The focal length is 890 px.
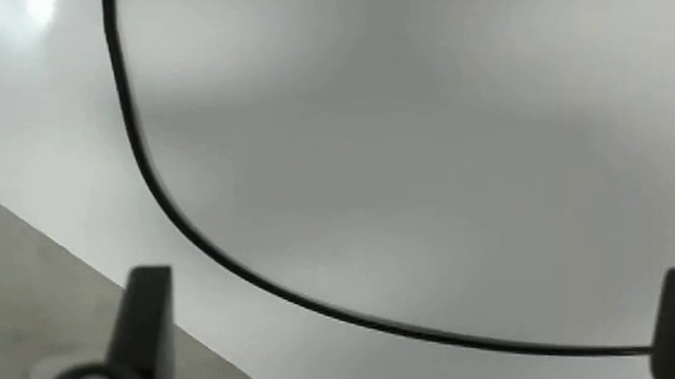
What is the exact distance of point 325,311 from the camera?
43.9cm

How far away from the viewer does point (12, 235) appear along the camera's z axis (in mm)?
399

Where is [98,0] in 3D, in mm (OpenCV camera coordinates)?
(-77, -61, 281)

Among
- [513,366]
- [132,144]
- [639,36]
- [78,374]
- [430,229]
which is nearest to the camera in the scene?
[78,374]

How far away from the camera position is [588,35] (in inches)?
11.43

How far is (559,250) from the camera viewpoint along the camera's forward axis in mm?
389

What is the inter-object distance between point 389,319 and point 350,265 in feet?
0.172

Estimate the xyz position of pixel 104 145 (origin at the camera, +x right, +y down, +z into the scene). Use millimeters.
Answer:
(-91, -17, 340)

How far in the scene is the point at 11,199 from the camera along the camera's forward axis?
1.220 ft

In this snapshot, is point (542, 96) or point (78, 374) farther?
point (542, 96)

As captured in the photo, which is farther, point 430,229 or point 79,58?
point 430,229

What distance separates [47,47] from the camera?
0.979 feet

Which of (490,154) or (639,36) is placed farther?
(490,154)

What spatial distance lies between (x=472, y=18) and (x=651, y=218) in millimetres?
135

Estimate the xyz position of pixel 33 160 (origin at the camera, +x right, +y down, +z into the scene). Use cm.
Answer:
(-12.3, -1.2, 35.0)

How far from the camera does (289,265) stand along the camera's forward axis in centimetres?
40.8

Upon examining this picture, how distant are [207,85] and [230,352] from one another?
0.697ft

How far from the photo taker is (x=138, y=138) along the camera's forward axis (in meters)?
0.333

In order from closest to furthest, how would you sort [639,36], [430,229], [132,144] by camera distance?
1. [639,36]
2. [132,144]
3. [430,229]

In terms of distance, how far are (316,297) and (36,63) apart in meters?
0.185

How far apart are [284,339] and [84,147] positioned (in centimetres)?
17.3

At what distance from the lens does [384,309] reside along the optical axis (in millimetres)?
436

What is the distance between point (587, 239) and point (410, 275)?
0.078 m
